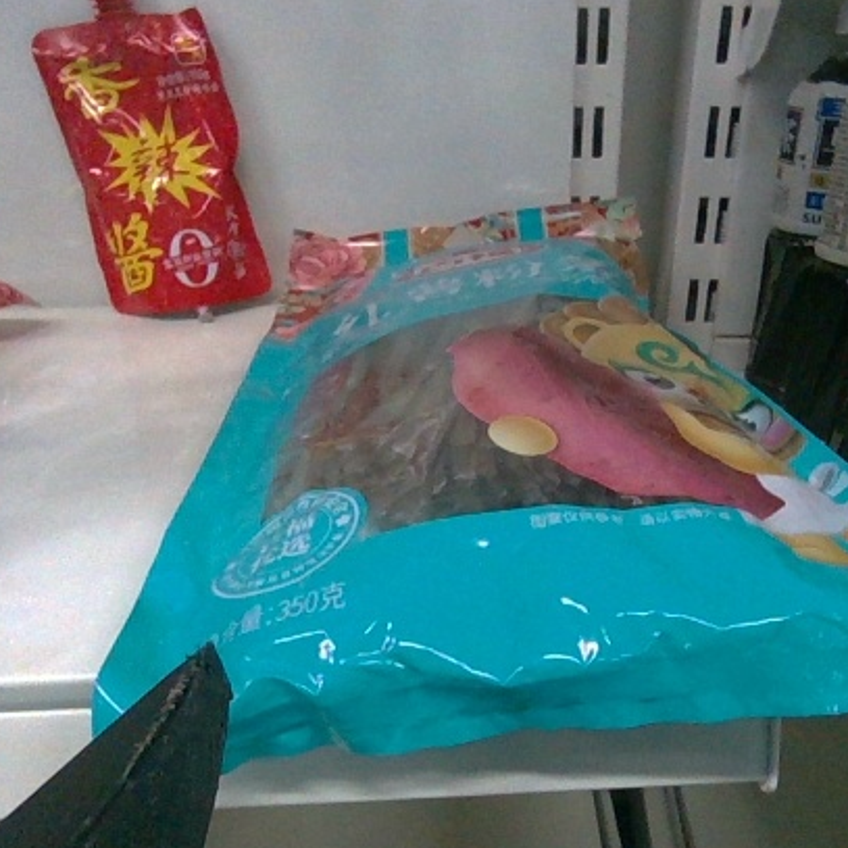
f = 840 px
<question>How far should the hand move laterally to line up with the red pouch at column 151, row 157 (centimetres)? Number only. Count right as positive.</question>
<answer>-18.6</answer>
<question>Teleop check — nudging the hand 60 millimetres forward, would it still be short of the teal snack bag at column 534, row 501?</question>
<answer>Yes.</answer>
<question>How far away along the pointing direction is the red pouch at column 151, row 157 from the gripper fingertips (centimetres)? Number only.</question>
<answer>40.3</answer>
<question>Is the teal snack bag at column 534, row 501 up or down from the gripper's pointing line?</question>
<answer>down</answer>
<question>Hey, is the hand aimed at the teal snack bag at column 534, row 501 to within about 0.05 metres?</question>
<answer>Yes.</answer>
